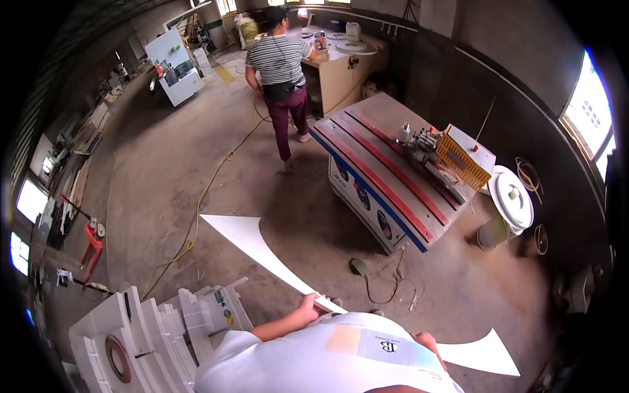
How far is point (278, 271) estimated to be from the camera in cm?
79.1

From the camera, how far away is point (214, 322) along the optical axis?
90.0cm

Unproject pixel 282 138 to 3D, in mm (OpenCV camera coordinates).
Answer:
(-297, -559, 1776)

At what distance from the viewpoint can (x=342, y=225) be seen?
1798mm

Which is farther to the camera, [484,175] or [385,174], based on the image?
[385,174]

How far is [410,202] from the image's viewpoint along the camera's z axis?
89.6 cm

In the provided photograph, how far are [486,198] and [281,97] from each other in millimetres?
2328

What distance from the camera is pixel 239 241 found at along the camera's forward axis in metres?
0.906

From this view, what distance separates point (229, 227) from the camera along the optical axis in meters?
1.000

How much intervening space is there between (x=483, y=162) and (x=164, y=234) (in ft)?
9.023

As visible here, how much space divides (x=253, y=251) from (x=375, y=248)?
114.1 cm

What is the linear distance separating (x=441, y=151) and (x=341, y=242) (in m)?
1.138

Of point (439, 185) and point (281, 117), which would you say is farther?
point (281, 117)

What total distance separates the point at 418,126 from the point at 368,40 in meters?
1.575

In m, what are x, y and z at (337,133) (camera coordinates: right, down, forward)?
(0.135, -0.394, 1.154)

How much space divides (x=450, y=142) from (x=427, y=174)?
24.2 cm

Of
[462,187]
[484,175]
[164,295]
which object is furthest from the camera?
[164,295]

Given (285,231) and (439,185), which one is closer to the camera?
(439,185)

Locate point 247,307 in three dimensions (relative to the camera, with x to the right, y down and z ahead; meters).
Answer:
(-0.524, 0.841, 1.337)

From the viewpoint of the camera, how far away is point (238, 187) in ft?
6.545

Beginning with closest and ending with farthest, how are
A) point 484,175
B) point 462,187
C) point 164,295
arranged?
point 484,175 < point 462,187 < point 164,295

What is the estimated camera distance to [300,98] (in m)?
1.462

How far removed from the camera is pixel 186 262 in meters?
1.596
